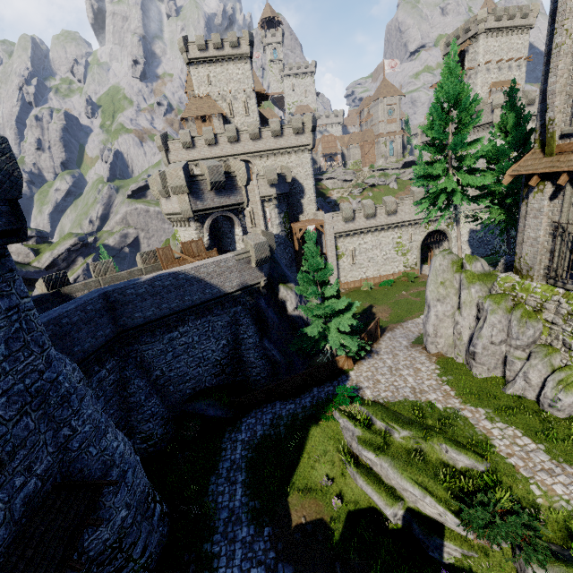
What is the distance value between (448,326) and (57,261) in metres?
75.2

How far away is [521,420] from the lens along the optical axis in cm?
1355

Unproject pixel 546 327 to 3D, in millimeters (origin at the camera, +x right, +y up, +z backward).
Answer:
(13468, -2109, -14836)

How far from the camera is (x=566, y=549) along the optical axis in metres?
9.41

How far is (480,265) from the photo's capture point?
19.6m

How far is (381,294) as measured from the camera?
125 ft

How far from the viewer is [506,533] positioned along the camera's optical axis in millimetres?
9211

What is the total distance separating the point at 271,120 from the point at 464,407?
38940mm

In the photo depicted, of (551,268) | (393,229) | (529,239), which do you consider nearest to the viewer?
(551,268)

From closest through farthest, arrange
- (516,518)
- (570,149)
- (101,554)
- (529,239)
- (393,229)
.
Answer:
(516,518)
(101,554)
(570,149)
(529,239)
(393,229)

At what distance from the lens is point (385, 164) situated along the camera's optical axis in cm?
7531

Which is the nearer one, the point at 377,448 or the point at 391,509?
the point at 391,509

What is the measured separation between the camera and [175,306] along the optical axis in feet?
60.6

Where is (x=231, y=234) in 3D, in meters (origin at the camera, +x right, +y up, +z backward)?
(-5.15, 4.90, -26.78)

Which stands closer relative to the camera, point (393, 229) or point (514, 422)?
point (514, 422)

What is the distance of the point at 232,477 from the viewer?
51.4 ft

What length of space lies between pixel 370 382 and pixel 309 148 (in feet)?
112

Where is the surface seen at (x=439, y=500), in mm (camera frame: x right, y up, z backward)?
(5873, -8216, -11023)

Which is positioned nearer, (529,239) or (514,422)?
(514,422)

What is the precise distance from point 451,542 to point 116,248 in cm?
8463

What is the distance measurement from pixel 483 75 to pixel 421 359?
61748 millimetres

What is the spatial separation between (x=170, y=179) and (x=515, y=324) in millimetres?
23746

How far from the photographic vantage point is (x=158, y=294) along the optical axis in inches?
698
